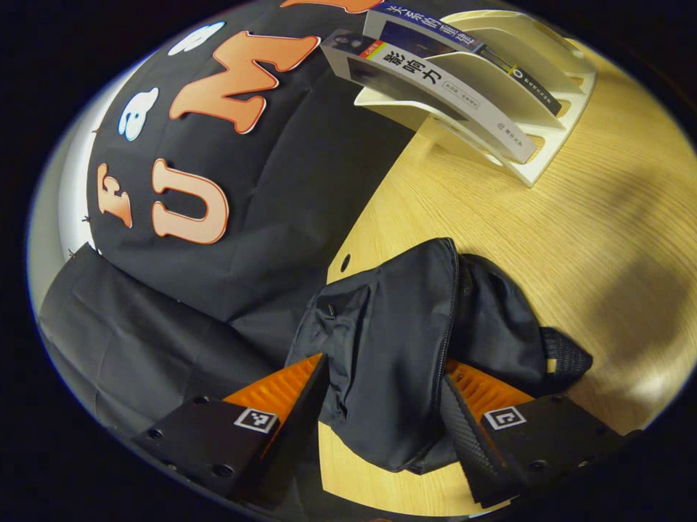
Q: Quick one: depth of the pale wooden desk @ (563, 239)? [centimetres]
A: 12.9
Q: What is the distance between the camera and point (307, 150)? [centimetres]
A: 55.2
Q: Can you tell how far point (187, 300) is from the camera? [centimetres]
A: 88.1
